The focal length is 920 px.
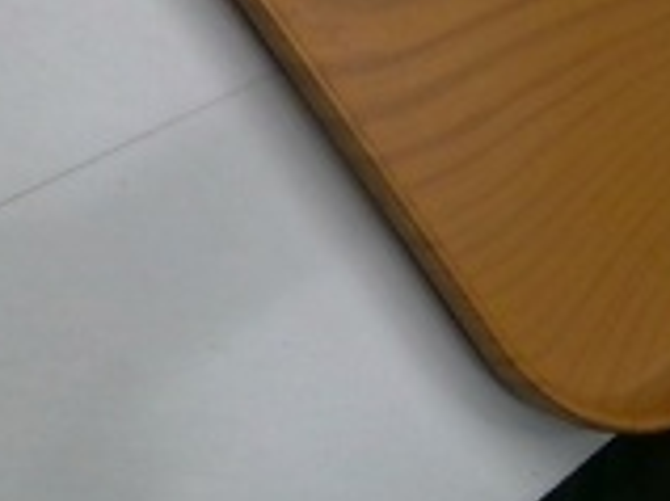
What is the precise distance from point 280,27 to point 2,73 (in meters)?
0.061

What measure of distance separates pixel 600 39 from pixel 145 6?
0.118 m

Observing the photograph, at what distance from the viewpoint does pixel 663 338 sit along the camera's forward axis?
218 millimetres

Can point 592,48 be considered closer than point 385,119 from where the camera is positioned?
No

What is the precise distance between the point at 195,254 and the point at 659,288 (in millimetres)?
109

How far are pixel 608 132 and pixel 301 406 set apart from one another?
10.8 cm

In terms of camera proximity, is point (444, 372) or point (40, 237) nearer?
point (40, 237)

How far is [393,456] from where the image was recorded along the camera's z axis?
0.186 m

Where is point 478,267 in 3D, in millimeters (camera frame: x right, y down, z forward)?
(30, 4, 207)

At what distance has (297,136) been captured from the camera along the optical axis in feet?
0.674

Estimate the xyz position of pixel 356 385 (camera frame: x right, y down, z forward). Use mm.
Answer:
(4, 27, 189)

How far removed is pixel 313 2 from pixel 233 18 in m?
0.019

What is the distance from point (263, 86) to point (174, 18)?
0.025 metres

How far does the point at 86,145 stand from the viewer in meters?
0.184

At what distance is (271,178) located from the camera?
0.199 metres

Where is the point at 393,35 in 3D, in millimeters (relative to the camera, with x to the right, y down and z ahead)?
(13, -51, 220)

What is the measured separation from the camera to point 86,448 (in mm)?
163

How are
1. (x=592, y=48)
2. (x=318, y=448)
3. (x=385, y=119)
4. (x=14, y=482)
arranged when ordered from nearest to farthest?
(x=14, y=482) < (x=318, y=448) < (x=385, y=119) < (x=592, y=48)

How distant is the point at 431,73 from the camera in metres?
0.220

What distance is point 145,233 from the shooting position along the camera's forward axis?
182 mm

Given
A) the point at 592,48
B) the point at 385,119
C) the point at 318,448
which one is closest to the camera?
the point at 318,448

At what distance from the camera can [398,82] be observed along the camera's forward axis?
0.708 feet

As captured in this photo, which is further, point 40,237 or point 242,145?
point 242,145
